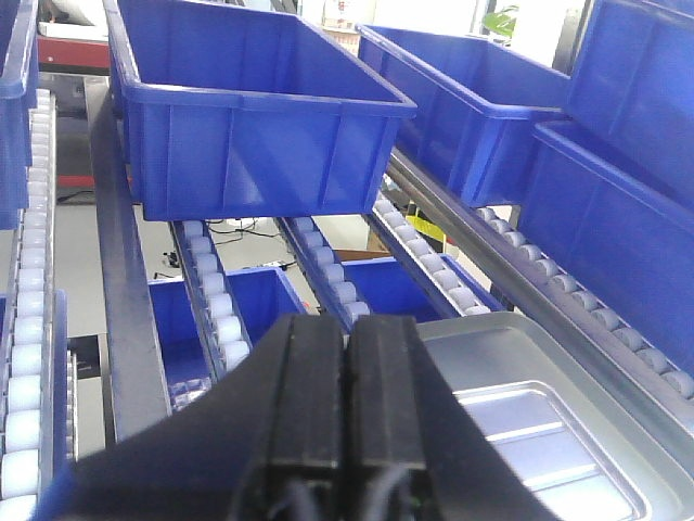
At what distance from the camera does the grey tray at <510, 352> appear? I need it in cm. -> Around 53.1 centimetres.
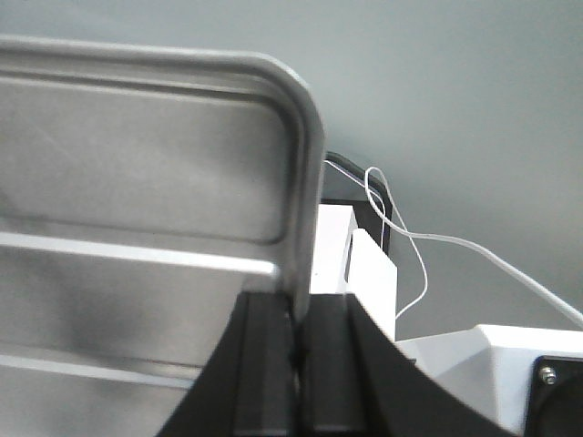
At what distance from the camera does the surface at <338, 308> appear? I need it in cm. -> Around 10.7 centimetres.
